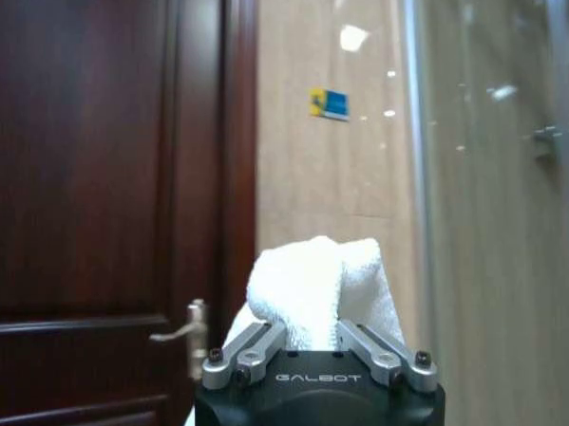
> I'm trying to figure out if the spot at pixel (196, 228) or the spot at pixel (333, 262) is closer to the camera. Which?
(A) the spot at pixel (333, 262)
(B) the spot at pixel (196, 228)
A
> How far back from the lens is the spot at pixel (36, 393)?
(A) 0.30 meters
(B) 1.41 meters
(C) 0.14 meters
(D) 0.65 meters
D
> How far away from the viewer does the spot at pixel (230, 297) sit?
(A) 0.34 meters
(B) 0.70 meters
B
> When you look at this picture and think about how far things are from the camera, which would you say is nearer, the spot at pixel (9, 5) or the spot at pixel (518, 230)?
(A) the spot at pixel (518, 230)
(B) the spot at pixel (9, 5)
B
